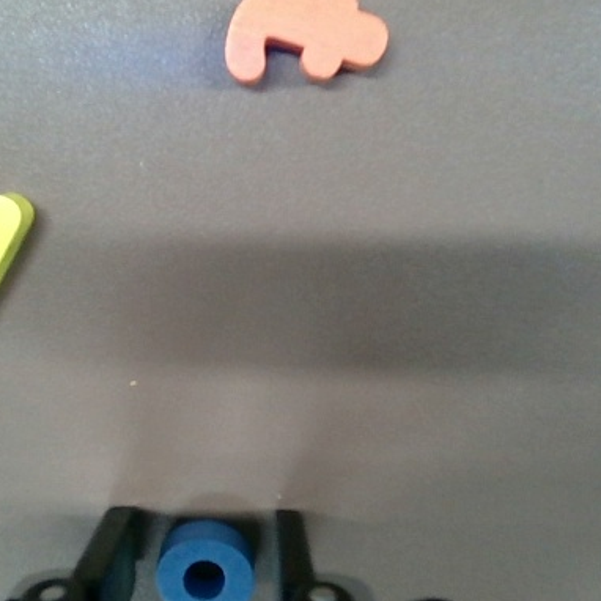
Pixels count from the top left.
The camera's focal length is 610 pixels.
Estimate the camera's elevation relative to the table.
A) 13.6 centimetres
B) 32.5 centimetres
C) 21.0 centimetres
A
